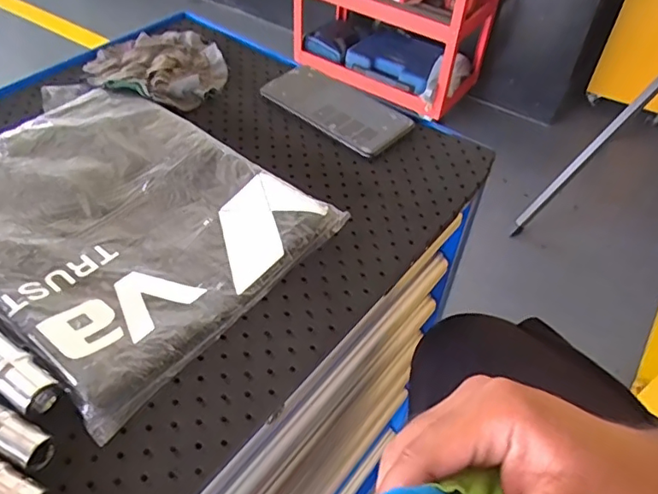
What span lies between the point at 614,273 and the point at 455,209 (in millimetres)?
1560

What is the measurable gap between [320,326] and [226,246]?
10.3cm

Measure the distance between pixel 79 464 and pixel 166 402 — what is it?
6.1 centimetres

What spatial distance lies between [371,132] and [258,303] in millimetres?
232

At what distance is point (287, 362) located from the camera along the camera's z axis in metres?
0.39

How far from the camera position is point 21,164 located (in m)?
0.49

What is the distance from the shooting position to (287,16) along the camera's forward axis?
8.751 ft

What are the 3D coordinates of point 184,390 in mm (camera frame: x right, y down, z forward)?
(-98, 97, 370)

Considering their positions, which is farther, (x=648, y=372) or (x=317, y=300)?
(x=648, y=372)

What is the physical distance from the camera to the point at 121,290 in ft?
1.35

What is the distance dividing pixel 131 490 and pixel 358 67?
82.53 inches

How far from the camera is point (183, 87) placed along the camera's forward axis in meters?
0.59

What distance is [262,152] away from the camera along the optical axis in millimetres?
544

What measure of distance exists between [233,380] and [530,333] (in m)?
0.29

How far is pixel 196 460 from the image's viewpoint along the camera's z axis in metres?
0.34

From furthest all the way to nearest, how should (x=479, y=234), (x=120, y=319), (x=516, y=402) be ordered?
(x=479, y=234), (x=120, y=319), (x=516, y=402)

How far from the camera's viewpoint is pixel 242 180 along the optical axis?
48.6cm

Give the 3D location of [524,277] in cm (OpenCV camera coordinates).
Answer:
(64.5, 10.0, 181.0)

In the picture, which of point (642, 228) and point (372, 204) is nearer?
point (372, 204)

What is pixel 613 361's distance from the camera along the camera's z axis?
1.79 m

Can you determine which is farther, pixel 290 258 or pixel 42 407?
pixel 290 258

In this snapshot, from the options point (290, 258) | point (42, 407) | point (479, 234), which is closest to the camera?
point (42, 407)

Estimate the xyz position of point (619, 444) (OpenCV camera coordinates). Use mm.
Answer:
(117, 79, 221)
